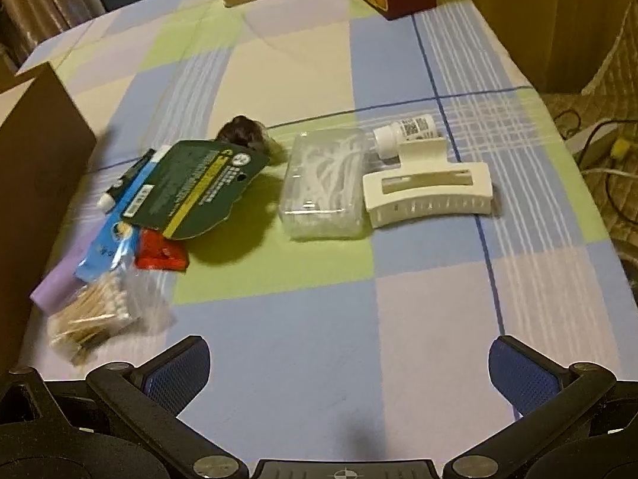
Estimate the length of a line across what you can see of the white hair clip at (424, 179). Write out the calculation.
Actual span: about 8.7 cm
Edges: (363, 187), (489, 172)
Span in the image = sqrt((489 - 363)^2 + (187 - 172)^2) = 127 px
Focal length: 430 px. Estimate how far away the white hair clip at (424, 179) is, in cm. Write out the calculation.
Distance from the camera = focal length * actual span / span in the image = 430 * 8.7 / 127 = 29.5 cm
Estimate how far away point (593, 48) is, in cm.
74.6
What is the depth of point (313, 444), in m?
0.22
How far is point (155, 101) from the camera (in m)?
0.43
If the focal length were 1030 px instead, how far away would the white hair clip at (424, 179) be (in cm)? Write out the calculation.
Distance from the camera = focal length * actual span / span in the image = 1030 * 8.7 / 127 = 70.6 cm
